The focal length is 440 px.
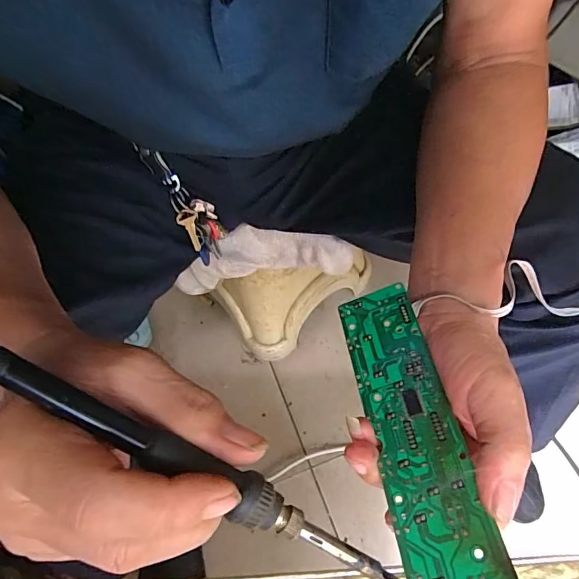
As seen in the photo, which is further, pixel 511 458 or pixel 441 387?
pixel 441 387

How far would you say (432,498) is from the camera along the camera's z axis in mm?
204

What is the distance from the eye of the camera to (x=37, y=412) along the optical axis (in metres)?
0.165

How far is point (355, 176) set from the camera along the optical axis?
1.584 feet

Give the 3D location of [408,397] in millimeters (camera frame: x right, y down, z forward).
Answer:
(68, 62, 242)

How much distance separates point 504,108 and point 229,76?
0.654 feet

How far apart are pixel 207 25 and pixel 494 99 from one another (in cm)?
20.8

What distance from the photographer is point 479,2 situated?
0.319m

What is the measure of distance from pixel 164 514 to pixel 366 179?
0.404 m

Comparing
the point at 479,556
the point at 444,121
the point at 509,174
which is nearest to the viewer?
the point at 479,556

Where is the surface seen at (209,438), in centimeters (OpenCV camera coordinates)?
(-3.2, 6.1, 17.5)

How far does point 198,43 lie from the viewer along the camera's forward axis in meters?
0.289

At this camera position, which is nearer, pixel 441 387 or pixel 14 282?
pixel 441 387

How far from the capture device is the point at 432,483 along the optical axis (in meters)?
0.208

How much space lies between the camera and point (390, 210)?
18.65 inches

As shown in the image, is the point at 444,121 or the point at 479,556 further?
the point at 444,121

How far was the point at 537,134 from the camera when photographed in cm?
33.2

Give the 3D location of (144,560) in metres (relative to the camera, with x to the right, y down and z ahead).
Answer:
(-0.053, 0.100, 0.157)

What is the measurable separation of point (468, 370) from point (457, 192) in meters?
0.145

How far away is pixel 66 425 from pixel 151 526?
48mm

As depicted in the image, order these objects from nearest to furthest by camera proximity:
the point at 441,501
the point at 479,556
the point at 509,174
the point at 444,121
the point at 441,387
1. the point at 479,556
2. the point at 441,501
3. the point at 441,387
4. the point at 509,174
5. the point at 444,121

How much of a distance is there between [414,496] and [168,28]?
0.293 meters

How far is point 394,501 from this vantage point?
21.0 cm
